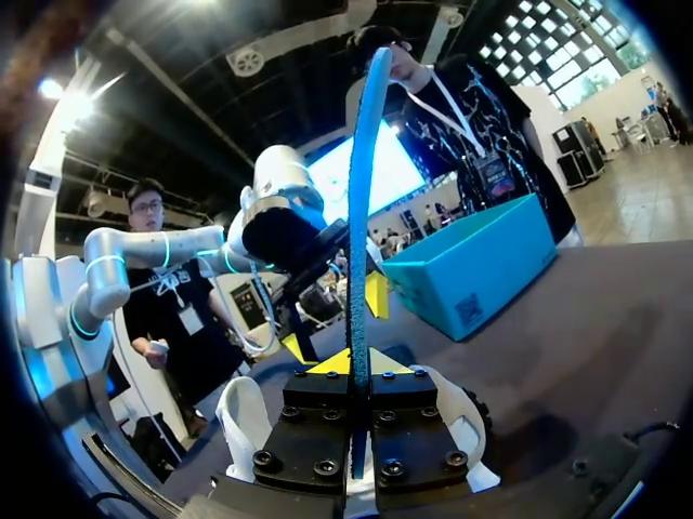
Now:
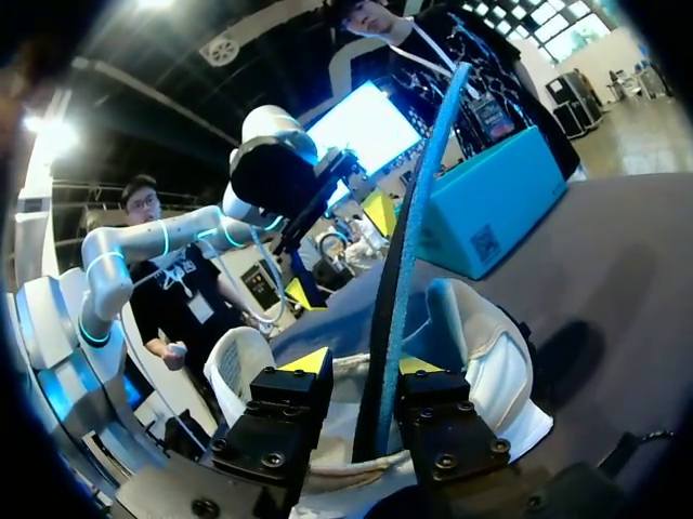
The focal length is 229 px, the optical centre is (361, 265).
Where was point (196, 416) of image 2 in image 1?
[168, 421]
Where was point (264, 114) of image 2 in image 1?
[278, 155]
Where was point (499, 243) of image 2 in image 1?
[483, 310]
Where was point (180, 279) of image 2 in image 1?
[173, 287]
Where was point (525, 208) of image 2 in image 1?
[513, 276]
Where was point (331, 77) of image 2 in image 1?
[347, 107]
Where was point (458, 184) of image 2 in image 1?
[451, 253]
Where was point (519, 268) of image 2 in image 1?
[497, 336]
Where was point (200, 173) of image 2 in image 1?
[206, 181]
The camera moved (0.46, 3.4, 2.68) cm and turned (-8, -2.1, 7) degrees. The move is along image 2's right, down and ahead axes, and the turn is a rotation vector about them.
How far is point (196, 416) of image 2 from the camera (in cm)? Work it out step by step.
Match in image 1: (168, 421)
Lens distortion: too large to triangulate
Depth ≈ 193.1 cm
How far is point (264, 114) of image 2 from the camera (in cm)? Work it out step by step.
Match in image 1: (278, 155)
Lens distortion: too large to triangulate
Depth ≈ 28.6 cm
